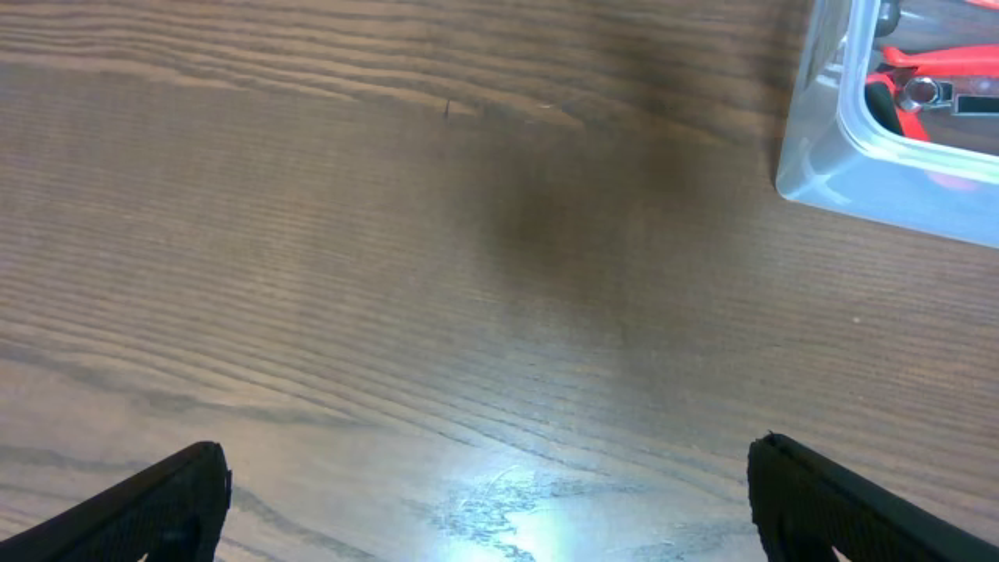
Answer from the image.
**how far up or down should you move the gripper, in its own frame, to line up on the container at pixel <859, 170>? Roughly is fine.**
29 mm up

**Would the gripper have to move left or right to meet the container at pixel <859, 170>?**
Right

**how far is the container at pixel <859, 170> in front of gripper along the direction its pointing
Roughly is fine.**
110 mm

